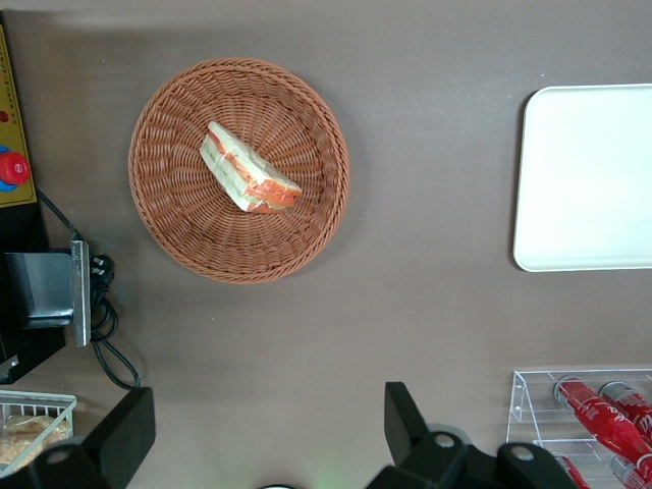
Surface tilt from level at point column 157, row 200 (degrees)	55
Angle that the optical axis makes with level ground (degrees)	77
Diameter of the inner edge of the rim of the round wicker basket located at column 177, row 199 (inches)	11.0
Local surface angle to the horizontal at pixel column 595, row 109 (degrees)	1
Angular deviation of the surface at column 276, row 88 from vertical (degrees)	27
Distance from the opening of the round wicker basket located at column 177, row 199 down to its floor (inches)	1.6
